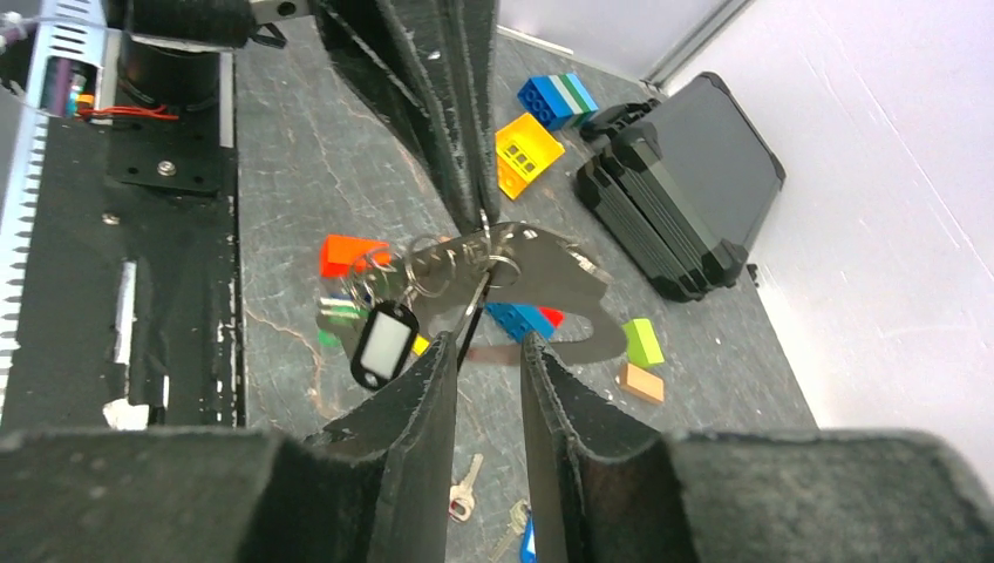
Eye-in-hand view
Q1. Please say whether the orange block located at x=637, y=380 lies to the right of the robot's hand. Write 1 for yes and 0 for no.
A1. 1

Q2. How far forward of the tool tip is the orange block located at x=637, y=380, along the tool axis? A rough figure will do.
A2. 0.17 m.

